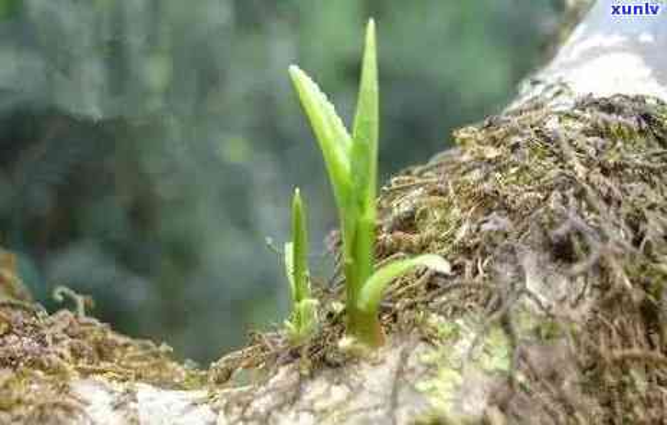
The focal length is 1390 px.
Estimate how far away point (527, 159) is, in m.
0.30
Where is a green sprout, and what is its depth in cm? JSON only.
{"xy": [356, 193], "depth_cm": 25.4}
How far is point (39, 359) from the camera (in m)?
0.27
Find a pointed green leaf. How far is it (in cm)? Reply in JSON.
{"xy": [326, 133], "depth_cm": 25.7}
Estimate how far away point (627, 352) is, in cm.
25.7
